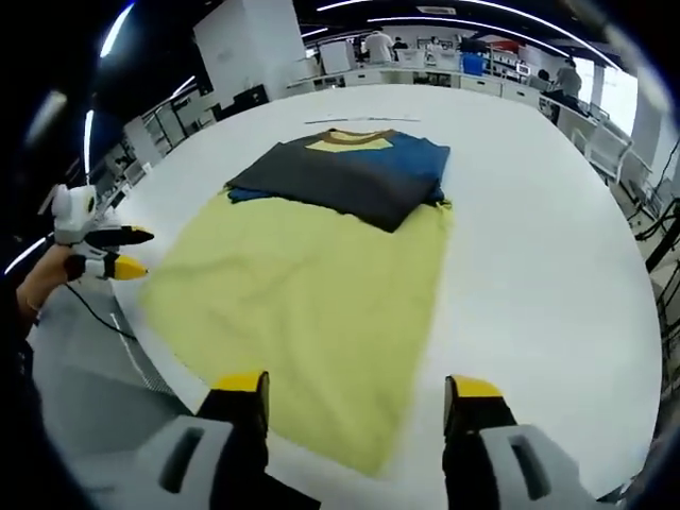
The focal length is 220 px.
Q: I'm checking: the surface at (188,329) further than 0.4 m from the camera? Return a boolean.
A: False
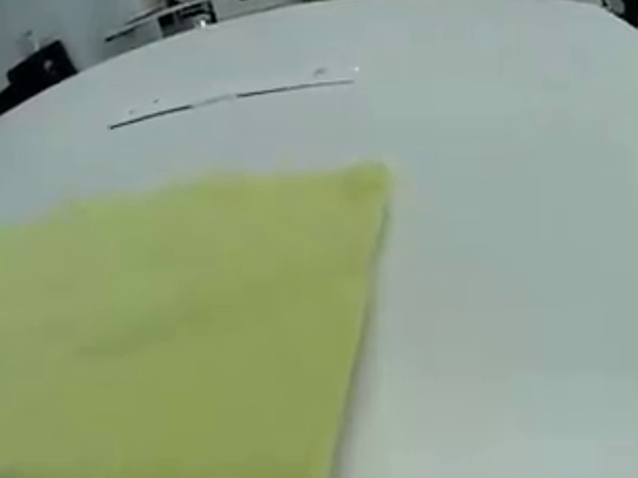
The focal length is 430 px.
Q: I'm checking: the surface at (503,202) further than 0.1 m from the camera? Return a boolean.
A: True
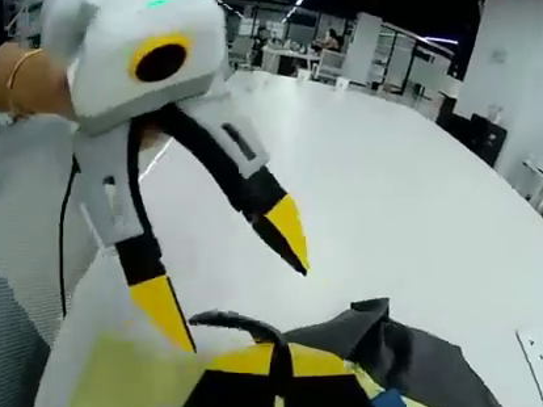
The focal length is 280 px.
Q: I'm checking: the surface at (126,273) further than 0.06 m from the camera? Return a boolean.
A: True
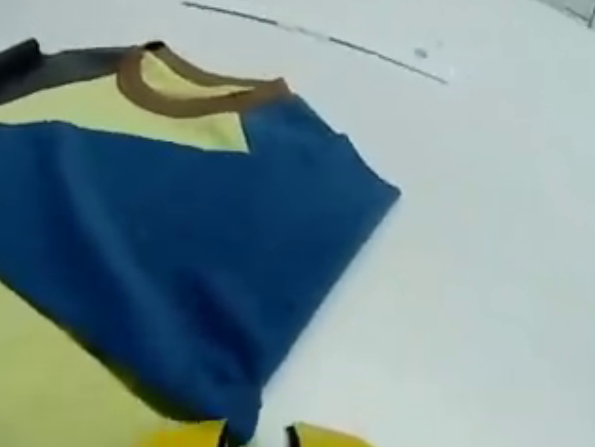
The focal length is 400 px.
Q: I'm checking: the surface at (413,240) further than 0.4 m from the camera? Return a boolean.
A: False
